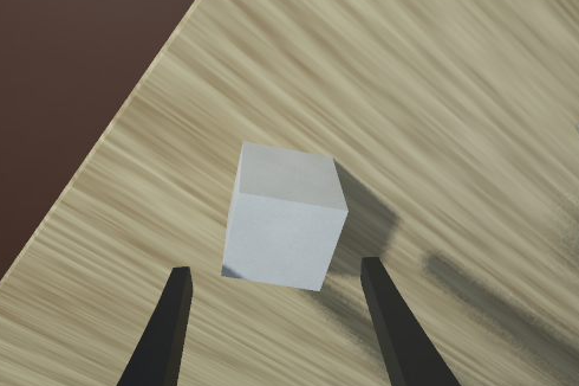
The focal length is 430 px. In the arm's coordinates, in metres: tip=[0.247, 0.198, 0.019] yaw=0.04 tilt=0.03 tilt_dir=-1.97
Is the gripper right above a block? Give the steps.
Block: at (283, 217)
Where the gripper would land: (275, 250)
Error right in the image ≈ 0.004 m
Error up in the image ≈ 0.016 m
Image right, in the arm's axes = (cos(yaw), sin(yaw)) = (cos(0.04), sin(0.04)) = (0.999, 0.040)
Image up, in the arm's axes = (-sin(yaw), cos(yaw)) = (-0.040, 0.999)
Move = error right × image right + error up × image up = 0.004 × (0.999, 0.040) + 0.016 × (-0.040, 0.999) = (0.003, 0.016) m
New position = tip + move = (0.247, 0.198) + (0.003, 0.016) = (0.250, 0.214) m
Distance to move = √(0.003² + 0.016²) = 0.016 m
Lined up (within 0.02 m)? 0.016 < 0.02, so yes
